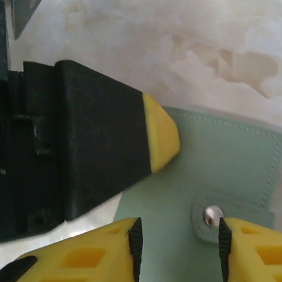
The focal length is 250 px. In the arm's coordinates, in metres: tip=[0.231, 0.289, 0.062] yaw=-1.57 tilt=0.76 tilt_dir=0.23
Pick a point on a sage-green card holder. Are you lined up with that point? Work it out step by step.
Sage-green card holder: pixel (230, 164)
Spot straight below the gripper: (198, 223)
Offset right in the image ≈ 0.019 m
Offset up in the image ≈ 0.032 m
Image right, in the arm's axes = (cos(yaw), sin(yaw)) = (cos(-1.57), sin(-1.57)) = (0.001, -1.000)
Image up, in the arm's axes = (-sin(yaw), cos(yaw)) = (1.000, 0.001)
Move = offset right * image right + offset up * image up = 0.019 * (0.001, -1.000) + 0.032 * (1.000, 0.001) = (0.032, -0.019) m
New position = tip + move = (0.231, 0.289) + (0.032, -0.019) = (0.263, 0.270) m
Length of the move = sqrt(0.032^2 + (-0.019)^2) = 0.037 m
Lined up (within 0.02 m)? 0.037 >= 0.02, so no
